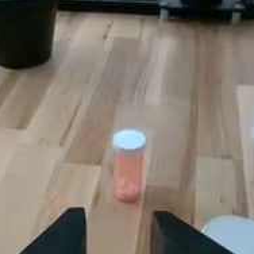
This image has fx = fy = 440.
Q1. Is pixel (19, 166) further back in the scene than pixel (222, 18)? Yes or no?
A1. no

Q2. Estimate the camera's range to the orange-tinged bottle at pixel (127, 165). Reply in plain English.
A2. The depth is 35.3 centimeters.

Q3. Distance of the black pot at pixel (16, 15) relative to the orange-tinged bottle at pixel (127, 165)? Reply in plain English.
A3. Close to 26.7 centimeters.

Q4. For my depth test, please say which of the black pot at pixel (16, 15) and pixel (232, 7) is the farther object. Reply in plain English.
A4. Farther: pixel (232, 7)

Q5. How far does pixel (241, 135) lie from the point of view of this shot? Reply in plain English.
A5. Somewhere near 46.2 centimeters.

